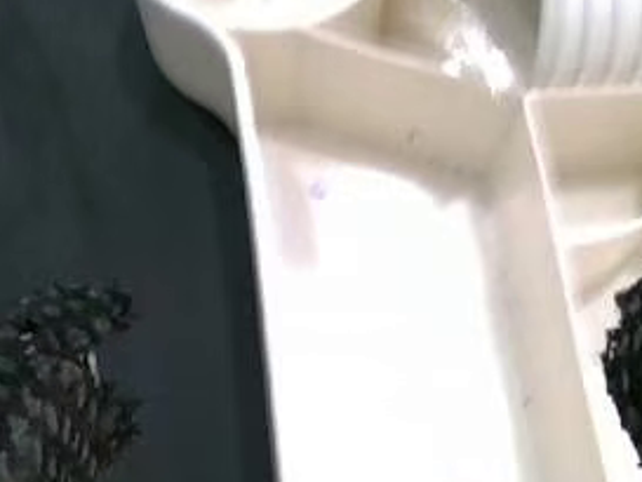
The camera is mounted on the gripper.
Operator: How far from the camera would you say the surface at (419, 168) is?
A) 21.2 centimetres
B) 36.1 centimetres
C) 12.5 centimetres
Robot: A)
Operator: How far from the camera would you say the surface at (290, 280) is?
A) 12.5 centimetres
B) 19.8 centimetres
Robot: B)
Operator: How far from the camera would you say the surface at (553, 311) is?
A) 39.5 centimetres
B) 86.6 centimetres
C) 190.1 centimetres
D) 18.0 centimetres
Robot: D)
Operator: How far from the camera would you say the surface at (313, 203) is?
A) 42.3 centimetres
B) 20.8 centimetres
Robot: B)
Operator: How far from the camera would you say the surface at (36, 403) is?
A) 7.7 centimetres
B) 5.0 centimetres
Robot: A)
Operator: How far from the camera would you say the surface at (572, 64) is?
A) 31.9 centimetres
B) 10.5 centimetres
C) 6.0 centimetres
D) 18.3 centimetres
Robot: D)
